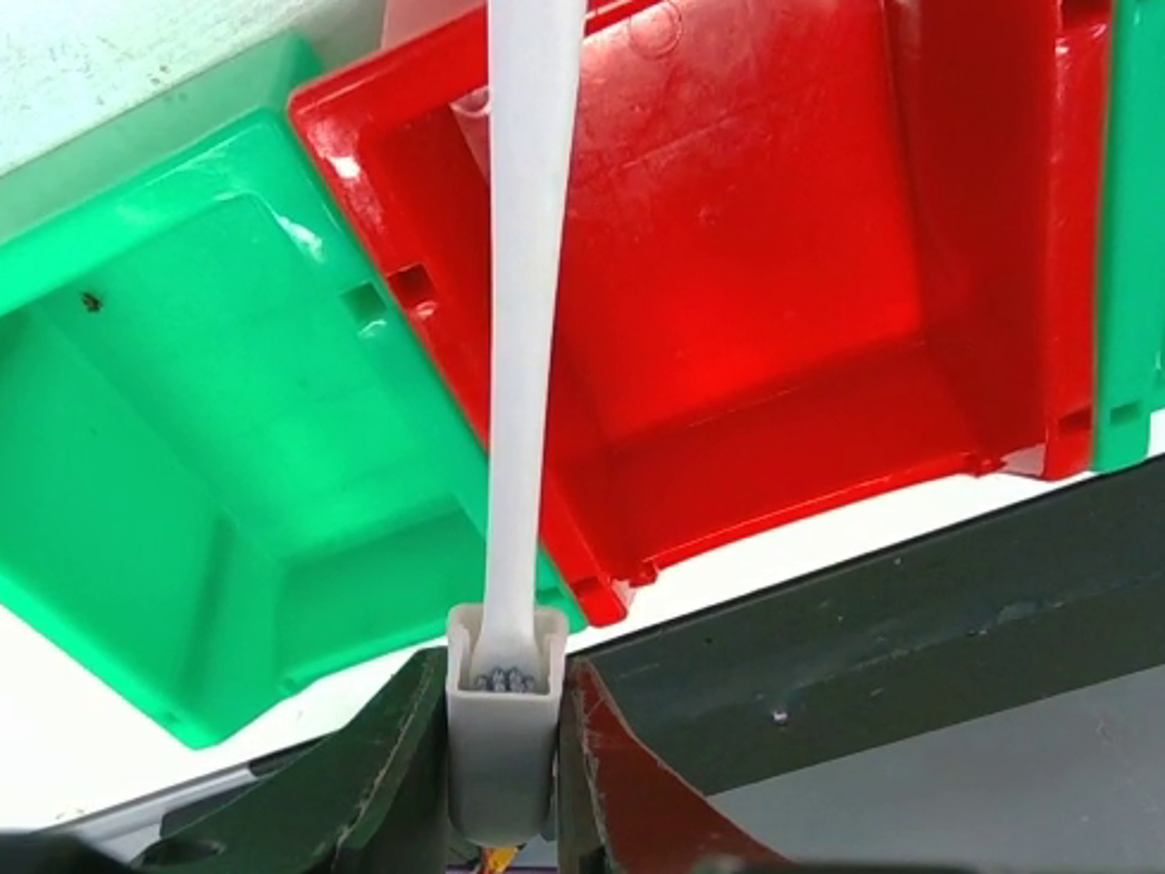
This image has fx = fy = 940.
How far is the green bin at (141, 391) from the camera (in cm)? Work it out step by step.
True size ≈ 16.1 cm
Edges: (10, 175), (273, 701)
Apparent size = √((273 − 10)² + (701 − 175)²) = 588 px
Distance = focal length × true size / apparent size = 940 × 16.1 / 588 = 25.7 cm
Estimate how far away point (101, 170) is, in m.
0.188
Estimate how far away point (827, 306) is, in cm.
26.1
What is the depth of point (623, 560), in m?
0.254
